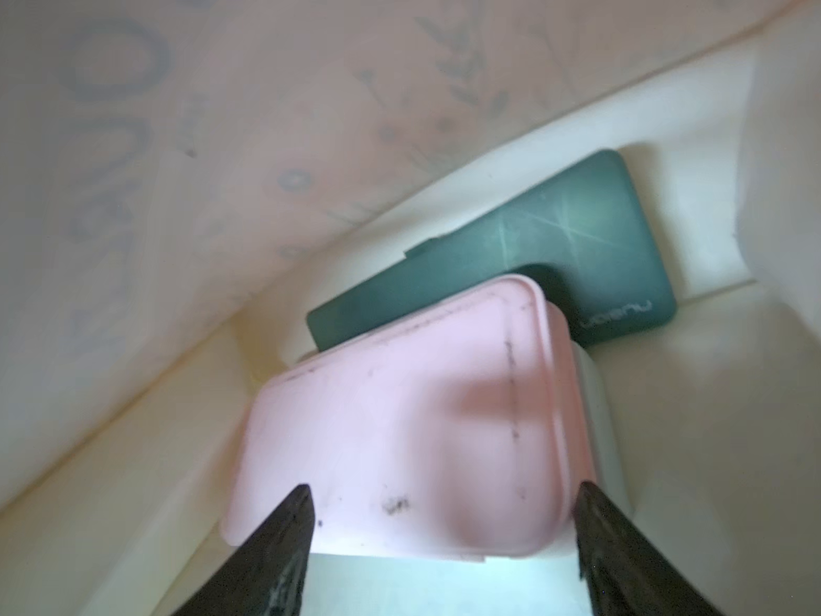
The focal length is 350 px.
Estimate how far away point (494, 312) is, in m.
0.12
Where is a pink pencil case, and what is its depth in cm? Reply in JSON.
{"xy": [405, 425], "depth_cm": 13.1}
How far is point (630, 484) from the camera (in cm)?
13.5
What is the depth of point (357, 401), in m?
0.15
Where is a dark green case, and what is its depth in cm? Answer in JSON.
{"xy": [540, 246], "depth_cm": 15.8}
